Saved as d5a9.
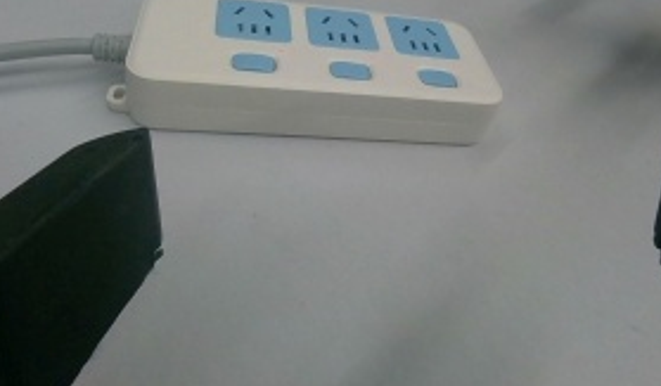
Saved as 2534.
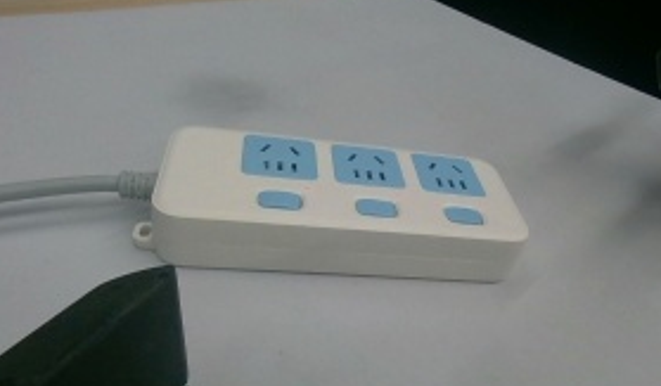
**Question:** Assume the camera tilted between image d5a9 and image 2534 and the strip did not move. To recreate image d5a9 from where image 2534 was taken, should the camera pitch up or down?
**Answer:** down

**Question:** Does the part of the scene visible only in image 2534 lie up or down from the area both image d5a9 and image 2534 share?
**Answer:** up

